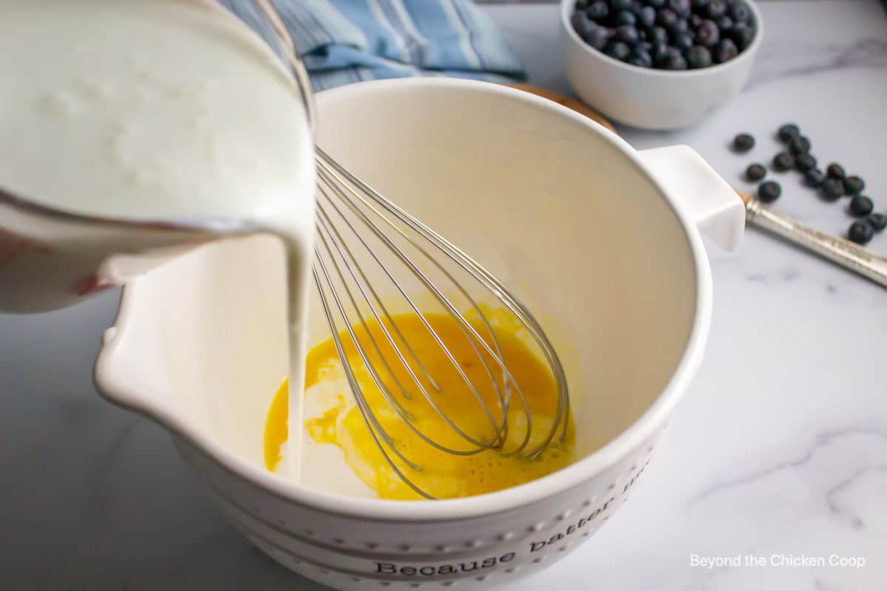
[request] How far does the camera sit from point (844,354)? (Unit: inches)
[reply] 20.0 inches
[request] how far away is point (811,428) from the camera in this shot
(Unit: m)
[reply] 0.485 meters
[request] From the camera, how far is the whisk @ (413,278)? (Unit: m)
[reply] 0.507 meters
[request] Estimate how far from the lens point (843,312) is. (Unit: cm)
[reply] 52.4 centimeters
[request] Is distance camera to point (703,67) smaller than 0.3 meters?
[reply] no
